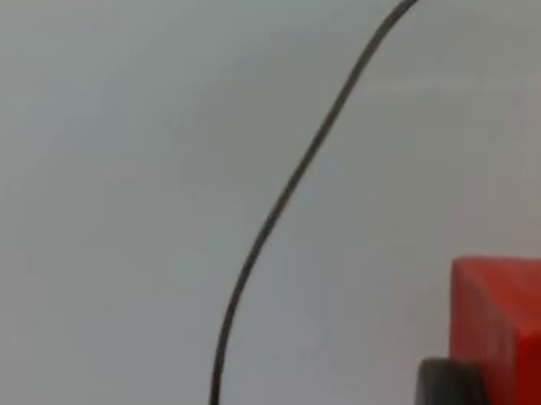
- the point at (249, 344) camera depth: 16 cm
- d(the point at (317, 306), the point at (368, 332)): 1 cm
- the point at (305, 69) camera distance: 15 cm
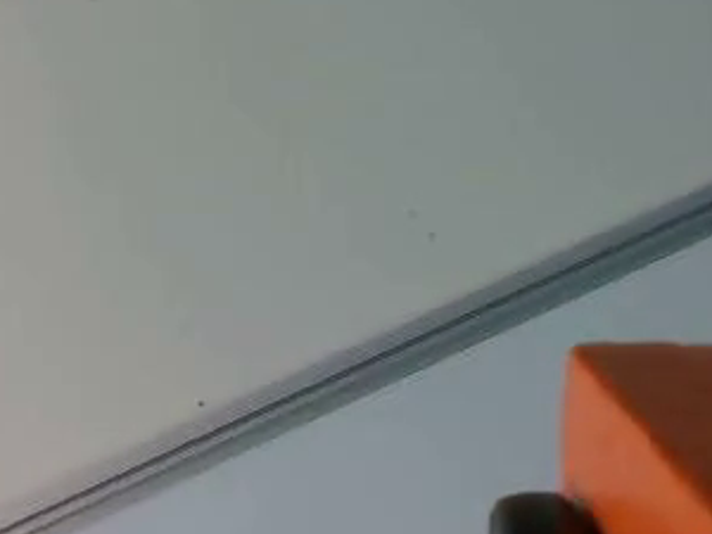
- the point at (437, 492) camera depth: 48 cm
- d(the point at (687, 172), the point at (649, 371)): 41 cm
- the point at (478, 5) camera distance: 55 cm
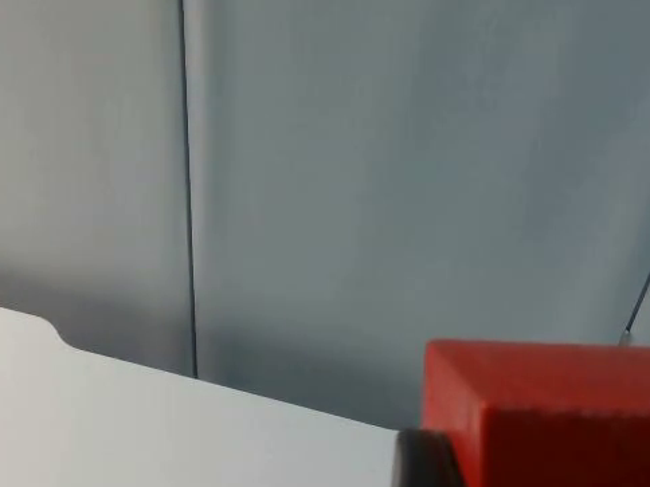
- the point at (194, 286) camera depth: 83 cm
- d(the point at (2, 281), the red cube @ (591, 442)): 91 cm
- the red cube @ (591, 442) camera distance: 9 cm
